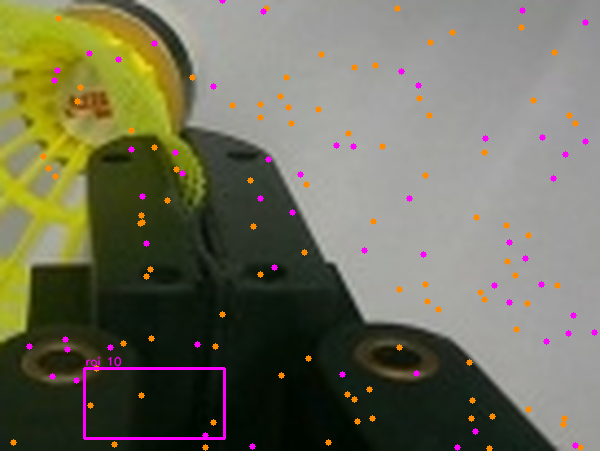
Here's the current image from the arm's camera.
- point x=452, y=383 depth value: 7.8cm
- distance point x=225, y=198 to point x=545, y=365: 11.5cm
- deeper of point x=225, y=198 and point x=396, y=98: point x=396, y=98
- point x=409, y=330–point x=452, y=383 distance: 0.8cm
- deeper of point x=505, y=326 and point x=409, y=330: point x=505, y=326
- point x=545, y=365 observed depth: 19.9cm
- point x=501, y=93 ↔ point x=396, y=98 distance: 2.5cm
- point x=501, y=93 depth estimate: 22.0cm
